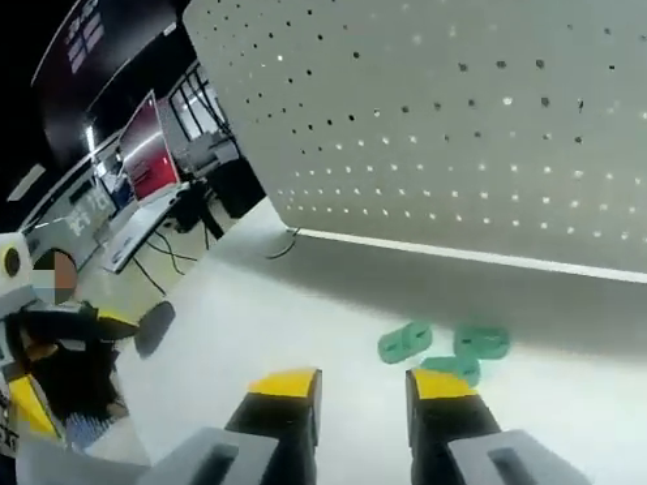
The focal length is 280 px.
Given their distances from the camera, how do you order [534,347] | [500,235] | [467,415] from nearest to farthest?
[467,415] → [534,347] → [500,235]

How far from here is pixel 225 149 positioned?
2.661 m

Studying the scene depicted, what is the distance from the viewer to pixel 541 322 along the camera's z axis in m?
0.160

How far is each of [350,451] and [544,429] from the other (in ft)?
0.450

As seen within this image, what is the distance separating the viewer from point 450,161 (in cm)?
19.1

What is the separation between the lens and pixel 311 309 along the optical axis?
0.287m

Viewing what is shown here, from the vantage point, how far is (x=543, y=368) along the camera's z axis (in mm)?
135

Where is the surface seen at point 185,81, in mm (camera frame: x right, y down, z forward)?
(-3202, -3523, 4841)

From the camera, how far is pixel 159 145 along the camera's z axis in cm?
53.2

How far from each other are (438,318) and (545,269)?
113 mm

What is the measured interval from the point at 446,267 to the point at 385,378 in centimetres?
12.4

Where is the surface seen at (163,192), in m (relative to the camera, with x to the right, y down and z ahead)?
(-0.412, -0.125, 0.613)

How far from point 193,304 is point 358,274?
0.271 m

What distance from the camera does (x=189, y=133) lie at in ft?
17.534

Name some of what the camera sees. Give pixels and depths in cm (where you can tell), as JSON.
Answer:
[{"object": "pegboard", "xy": [513, 90], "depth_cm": 12.3}, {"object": "white bench", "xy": [604, 441]}]

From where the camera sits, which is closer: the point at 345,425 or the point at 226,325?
the point at 345,425

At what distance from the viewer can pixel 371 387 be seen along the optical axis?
0.193 m

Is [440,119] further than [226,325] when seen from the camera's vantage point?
No
